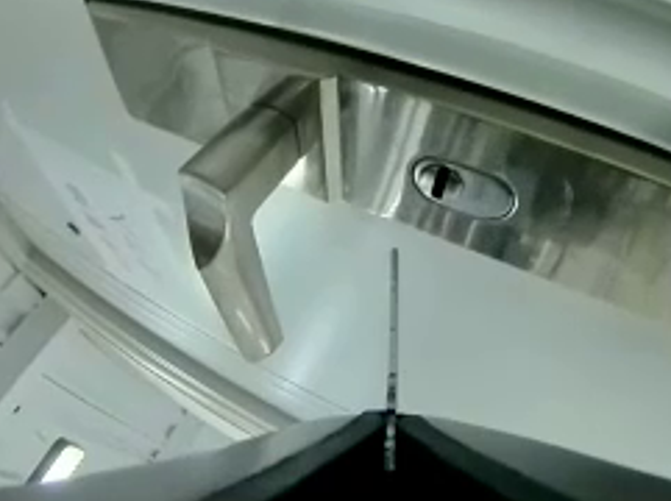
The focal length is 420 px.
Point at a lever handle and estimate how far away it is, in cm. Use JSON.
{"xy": [235, 224], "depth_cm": 13.9}
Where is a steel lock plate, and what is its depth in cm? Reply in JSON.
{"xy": [661, 240], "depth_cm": 12.2}
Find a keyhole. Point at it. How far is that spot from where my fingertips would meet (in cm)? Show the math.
Where the fingertips would meet: at (366, 413), depth ≈ 10.7 cm
Keyhole: at (466, 190), depth ≈ 14.3 cm
Ahead = object depth - fingertip depth = 14.3 - 10.7 = 3.6 cm
Right of the fingertips ≈ 3.2 cm
Down from the fingertips ≈ -6.2 cm
Straight-line distance = sqrt(ahead^2 + right^2 + down^2) = sqrt(3.6^2 + 3.2^2 + (-6.2)^2) = 7.9 cm
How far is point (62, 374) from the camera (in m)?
1.647
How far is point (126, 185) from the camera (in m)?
0.317
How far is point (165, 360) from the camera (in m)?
0.806
